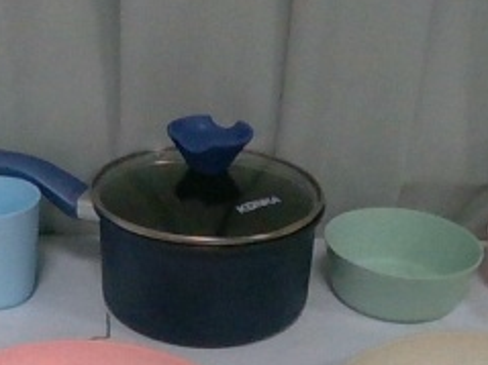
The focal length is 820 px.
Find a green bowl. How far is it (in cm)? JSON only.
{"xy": [403, 251], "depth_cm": 67.4}
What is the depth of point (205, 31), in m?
0.605
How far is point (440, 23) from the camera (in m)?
0.604
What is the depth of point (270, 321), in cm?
58.4
